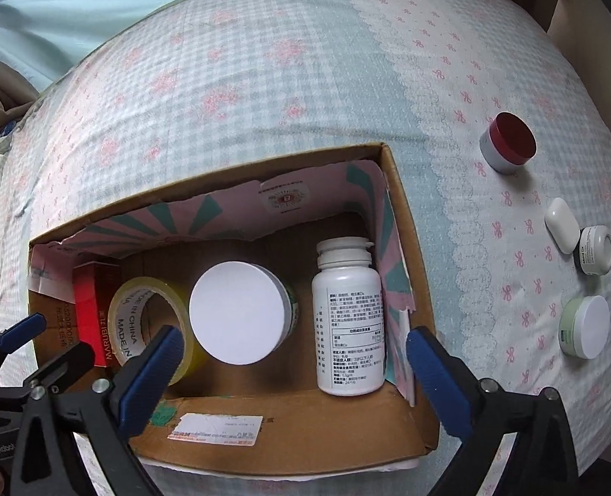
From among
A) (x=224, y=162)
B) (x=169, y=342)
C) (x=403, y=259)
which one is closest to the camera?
(x=169, y=342)

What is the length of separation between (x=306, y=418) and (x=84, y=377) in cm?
23.6

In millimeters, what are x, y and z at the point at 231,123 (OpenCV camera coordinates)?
(-74, -128, 239)

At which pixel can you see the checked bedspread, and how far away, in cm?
(250, 90), 24.3 cm

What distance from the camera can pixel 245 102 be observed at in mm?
242

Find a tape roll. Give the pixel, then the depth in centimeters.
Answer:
[145,326], 22.0 centimeters

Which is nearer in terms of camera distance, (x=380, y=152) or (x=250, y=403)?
(x=380, y=152)

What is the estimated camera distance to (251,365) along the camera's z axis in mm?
203

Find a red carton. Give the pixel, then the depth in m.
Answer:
(94, 304), 0.186 m

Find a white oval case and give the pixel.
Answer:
[563,225]

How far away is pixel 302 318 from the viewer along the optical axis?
20.4 cm

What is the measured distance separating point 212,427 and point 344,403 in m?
0.095

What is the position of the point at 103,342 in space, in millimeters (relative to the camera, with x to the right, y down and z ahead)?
(-191, 88, 182)

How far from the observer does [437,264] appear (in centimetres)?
20.4

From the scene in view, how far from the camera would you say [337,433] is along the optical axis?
12.8 centimetres

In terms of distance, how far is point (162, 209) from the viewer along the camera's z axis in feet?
0.478

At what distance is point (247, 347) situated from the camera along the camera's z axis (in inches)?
6.09

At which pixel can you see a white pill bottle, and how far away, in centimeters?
(347,321), 15.9 centimeters

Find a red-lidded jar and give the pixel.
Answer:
(507, 144)

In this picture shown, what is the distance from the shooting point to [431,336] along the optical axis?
0.096 m

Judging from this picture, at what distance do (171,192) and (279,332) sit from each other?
0.104 metres

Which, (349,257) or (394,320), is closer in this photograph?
(394,320)

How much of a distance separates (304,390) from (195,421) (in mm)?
90
